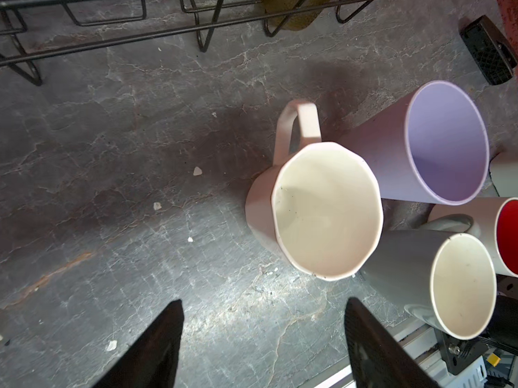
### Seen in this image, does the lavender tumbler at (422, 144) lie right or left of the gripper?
right

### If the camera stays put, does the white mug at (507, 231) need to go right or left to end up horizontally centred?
left

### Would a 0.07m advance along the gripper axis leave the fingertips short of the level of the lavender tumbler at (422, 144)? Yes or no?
yes

